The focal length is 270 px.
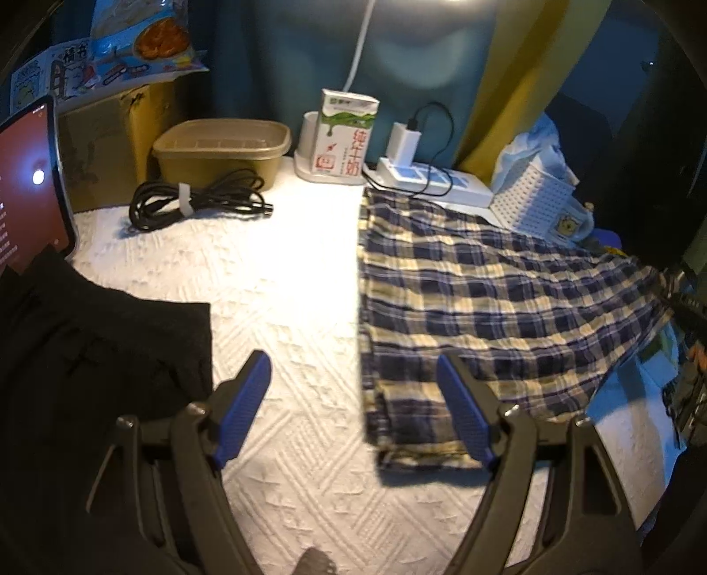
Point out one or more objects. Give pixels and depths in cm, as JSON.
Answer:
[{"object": "white cloth", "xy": [274, 283], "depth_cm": 21.5}, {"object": "power strip", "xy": [442, 183], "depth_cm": 35.9}]

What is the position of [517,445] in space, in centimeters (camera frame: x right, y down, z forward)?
(4.8, 4.5, 5.6)

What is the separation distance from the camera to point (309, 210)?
0.935ft

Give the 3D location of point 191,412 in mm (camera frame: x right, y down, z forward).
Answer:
(-48, 40, 68)

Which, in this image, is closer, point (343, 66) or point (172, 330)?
point (172, 330)

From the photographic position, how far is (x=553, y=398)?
0.593ft

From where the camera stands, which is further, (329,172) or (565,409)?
(329,172)

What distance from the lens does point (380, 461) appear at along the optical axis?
0.143 m

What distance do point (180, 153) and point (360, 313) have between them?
253 millimetres

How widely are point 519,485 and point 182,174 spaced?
359mm

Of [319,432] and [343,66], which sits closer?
[319,432]

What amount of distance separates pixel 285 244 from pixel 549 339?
0.281 metres

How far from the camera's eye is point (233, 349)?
0.563 ft

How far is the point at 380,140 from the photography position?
1.188ft

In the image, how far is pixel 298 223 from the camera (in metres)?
0.268

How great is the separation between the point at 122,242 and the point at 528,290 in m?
0.432

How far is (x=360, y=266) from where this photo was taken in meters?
0.243

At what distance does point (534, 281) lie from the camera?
0.263 metres
